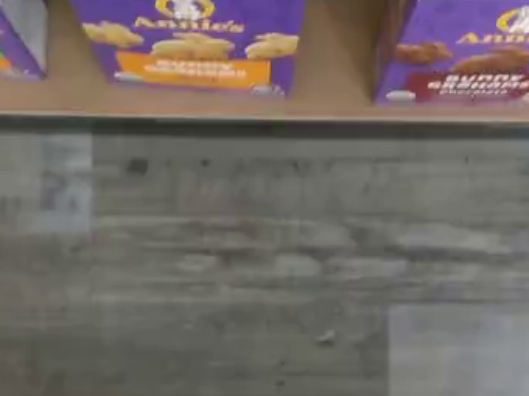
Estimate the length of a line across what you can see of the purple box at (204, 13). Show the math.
Real size: about 13.6 cm
Edge pixels: (78, 13), (304, 13)
Apparent size = 304 - 78 = 226 px
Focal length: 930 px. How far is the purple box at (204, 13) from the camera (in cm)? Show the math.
Depth = focal length * real size / apparent size = 930 * 13.6 / 226 = 56.0 cm
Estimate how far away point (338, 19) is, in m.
0.72
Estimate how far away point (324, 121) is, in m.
0.73
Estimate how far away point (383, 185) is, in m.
0.78
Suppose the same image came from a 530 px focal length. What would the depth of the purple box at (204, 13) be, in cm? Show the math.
Depth = focal length * real size / apparent size = 530 * 13.6 / 226 = 31.9 cm
